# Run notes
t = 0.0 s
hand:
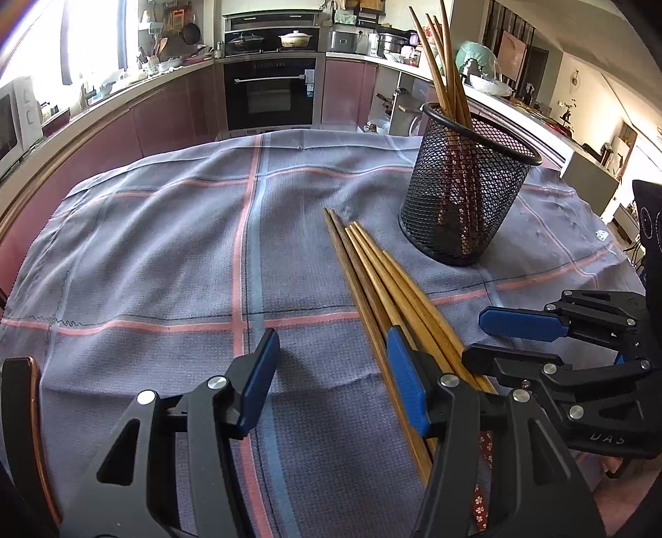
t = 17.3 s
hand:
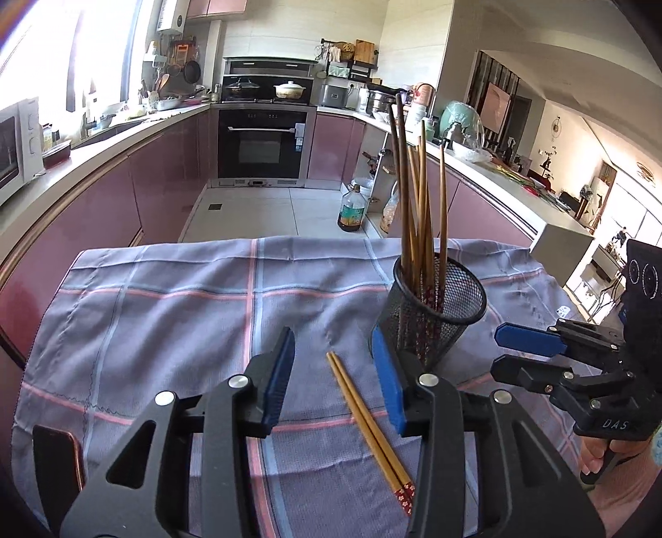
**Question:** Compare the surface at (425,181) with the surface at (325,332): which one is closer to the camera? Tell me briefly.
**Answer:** the surface at (425,181)

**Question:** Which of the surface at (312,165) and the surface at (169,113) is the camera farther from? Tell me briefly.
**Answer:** Farther: the surface at (312,165)

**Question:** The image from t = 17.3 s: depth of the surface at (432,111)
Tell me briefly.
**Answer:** Around 138.1 cm.

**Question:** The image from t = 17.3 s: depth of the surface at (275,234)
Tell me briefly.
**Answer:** Depth: 165.1 cm.

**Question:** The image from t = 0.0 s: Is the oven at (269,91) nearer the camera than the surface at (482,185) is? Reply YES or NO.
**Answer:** NO

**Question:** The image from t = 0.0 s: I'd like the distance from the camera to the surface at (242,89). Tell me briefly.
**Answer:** The surface at (242,89) sits about 159.4 cm away.

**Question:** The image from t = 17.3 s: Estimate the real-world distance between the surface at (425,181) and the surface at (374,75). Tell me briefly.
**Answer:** Estimated: 270.5 cm.

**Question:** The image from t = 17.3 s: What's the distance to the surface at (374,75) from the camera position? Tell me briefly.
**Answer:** The depth is 207.6 cm.

